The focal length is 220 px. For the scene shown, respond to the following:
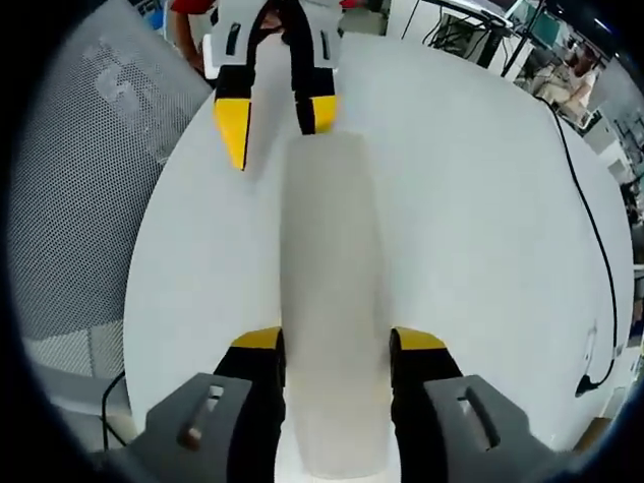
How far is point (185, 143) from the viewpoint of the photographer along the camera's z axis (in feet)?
0.61

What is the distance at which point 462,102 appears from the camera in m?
0.18

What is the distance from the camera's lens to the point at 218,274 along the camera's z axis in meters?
0.14

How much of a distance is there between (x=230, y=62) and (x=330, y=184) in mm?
107

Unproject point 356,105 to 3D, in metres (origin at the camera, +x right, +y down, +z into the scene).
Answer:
(0.032, -0.133, 0.179)

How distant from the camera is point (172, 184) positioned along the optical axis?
0.17 metres

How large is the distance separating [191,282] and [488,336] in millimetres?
233

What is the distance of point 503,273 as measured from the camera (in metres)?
0.13

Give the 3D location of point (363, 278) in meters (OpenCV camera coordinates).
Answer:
(0.024, 0.021, 0.122)

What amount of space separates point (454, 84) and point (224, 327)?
1.207 feet

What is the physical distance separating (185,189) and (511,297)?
0.986 ft

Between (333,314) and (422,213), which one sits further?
(422,213)

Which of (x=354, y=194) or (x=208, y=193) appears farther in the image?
(x=208, y=193)

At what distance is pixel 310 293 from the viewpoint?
0.12m

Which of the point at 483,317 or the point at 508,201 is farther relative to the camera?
the point at 508,201

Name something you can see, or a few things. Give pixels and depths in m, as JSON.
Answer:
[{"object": "case", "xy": [327, 301], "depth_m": 0.118}]

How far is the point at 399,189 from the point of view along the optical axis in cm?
15.1

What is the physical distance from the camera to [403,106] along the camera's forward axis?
17.6cm
